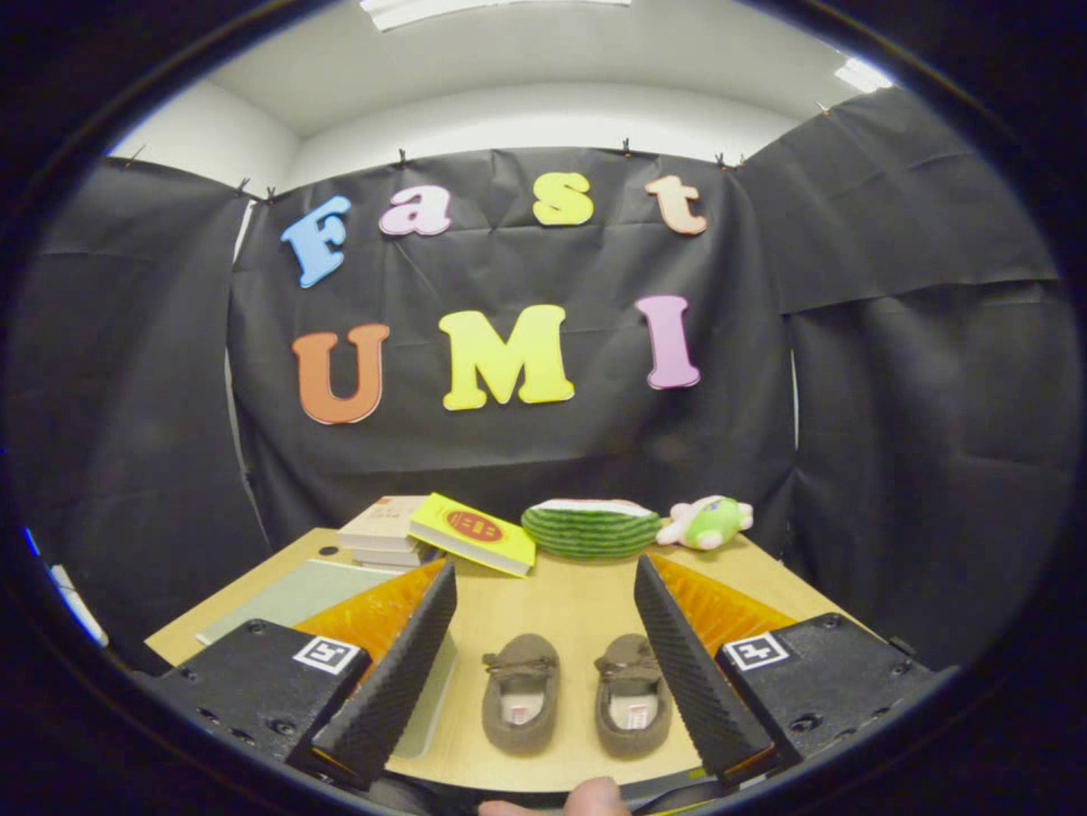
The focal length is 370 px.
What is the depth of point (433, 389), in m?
1.049
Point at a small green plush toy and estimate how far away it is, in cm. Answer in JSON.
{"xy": [710, 519], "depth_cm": 71.9}
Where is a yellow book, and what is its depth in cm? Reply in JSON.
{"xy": [454, 528], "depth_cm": 72.8}
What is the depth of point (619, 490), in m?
1.080
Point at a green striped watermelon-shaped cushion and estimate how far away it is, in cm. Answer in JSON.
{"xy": [580, 528], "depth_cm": 74.2}
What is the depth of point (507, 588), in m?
0.670
